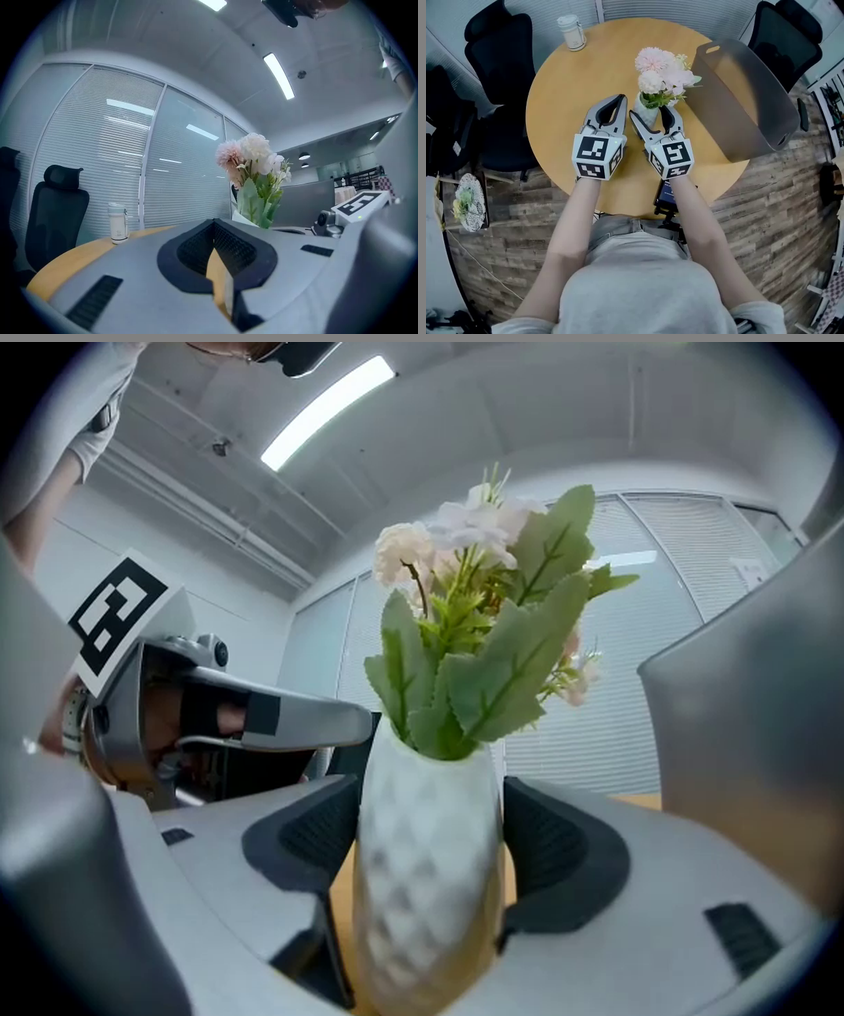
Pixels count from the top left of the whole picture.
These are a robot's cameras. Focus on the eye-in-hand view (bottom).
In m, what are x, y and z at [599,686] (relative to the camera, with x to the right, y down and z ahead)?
(0.723, 0.031, 0.691)

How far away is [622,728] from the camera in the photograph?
603 mm

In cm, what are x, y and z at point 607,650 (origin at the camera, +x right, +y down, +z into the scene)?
(78.4, -12.2, 70.4)

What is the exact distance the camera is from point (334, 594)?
6.414ft

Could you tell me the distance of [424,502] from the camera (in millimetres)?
1709

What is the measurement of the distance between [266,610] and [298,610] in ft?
1.404

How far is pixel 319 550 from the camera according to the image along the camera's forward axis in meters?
2.484

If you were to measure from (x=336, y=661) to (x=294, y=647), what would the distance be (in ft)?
2.943

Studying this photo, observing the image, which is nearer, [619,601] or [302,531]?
[619,601]

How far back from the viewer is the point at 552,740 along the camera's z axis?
2.414 ft

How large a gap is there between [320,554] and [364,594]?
1.707 metres

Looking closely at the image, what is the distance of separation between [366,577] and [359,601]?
0.868 feet

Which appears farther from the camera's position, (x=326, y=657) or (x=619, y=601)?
(x=326, y=657)

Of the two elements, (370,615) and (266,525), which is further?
(266,525)

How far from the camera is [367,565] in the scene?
1794 mm

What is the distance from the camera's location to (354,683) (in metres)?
1.393

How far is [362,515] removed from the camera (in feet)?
7.483
